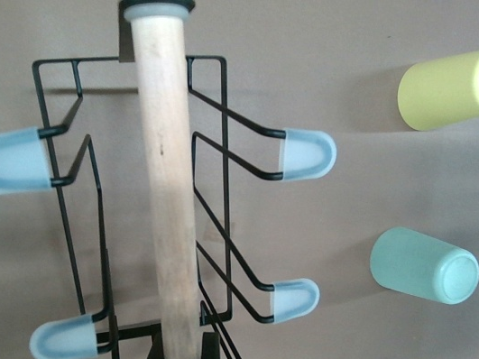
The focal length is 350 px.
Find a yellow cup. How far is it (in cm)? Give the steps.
Pixel: (446, 90)
Edges: (442, 59), (455, 121)
Apparent size = √((455 - 442)² + (121 - 59)²) = 63 px
Real size ≈ 6.4 cm
Distance from the camera = focal length × real size / apparent size = 350 × 6.4 / 63 = 35.6 cm
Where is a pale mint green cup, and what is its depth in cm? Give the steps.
Pixel: (414, 263)
Edges: (416, 295), (433, 238)
Apparent size = √((433 - 416)² + (295 - 238)²) = 59 px
Real size ≈ 6.3 cm
Distance from the camera = focal length × real size / apparent size = 350 × 6.3 / 59 = 37.4 cm
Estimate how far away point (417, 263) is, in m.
0.36
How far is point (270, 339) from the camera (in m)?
0.39
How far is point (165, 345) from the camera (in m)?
0.12
